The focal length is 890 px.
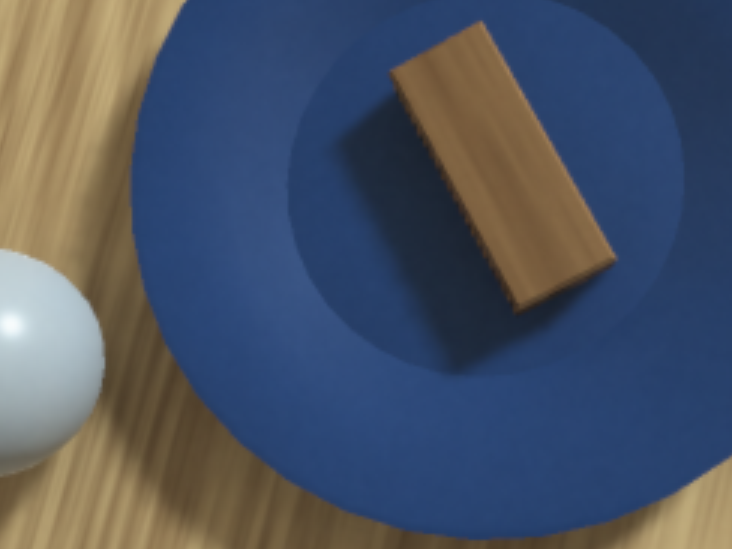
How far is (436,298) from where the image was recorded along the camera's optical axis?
0.880 feet

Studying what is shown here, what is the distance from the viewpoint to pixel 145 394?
283 mm

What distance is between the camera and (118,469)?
0.921ft

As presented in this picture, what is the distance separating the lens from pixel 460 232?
270 millimetres

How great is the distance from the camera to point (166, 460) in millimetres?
278

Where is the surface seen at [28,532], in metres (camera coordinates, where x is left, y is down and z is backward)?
(0.109, 0.083, -0.282)

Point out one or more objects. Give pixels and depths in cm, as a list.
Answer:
- plate [370, 247]: 27.4 cm
- block [502, 169]: 25.4 cm

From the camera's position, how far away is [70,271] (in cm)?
29.3

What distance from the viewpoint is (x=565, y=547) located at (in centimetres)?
25.5

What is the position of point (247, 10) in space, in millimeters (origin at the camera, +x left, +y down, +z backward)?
(37, -82, -280)

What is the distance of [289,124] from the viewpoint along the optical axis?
28.3 cm
